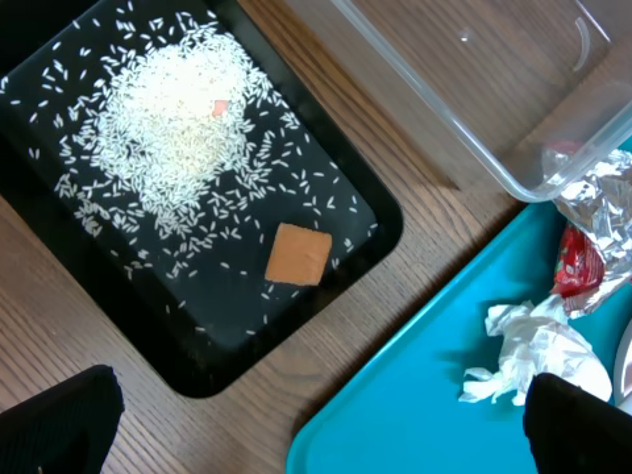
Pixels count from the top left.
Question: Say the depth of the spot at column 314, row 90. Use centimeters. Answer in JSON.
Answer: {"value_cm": 31}

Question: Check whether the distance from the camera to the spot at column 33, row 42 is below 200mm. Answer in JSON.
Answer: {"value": false}

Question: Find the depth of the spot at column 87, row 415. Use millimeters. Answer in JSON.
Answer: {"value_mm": 83}

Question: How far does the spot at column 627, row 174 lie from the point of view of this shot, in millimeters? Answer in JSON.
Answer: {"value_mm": 290}

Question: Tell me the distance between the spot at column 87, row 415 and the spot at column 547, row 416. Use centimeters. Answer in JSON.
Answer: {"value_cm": 9}

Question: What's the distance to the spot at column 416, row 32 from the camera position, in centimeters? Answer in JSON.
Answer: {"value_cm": 31}

